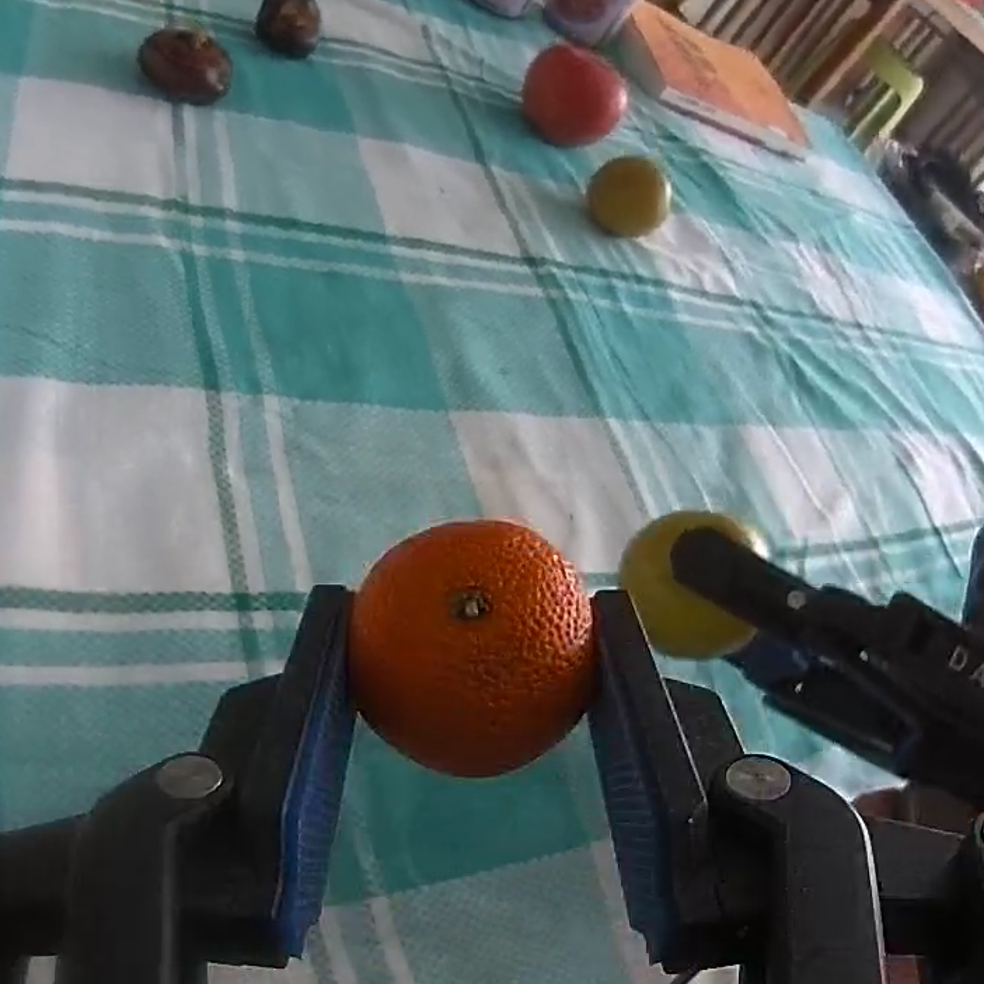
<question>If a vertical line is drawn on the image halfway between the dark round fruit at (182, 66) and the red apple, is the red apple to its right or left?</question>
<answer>right</answer>
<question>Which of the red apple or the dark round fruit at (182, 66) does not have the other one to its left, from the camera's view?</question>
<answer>the dark round fruit</answer>
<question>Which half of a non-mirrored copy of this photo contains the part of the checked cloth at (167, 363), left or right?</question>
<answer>left</answer>
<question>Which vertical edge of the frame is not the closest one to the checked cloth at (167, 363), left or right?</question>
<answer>right</answer>
